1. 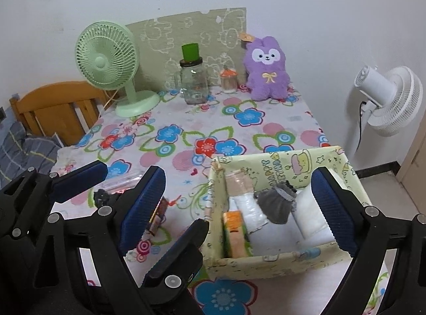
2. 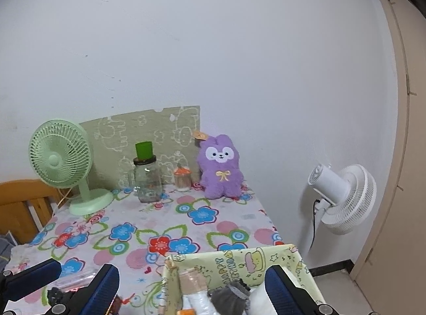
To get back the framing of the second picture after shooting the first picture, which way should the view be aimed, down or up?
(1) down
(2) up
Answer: 2
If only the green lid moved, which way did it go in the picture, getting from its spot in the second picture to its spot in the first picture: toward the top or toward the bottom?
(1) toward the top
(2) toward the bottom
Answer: 1
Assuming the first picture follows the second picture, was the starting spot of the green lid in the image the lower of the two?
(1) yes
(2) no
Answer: 1
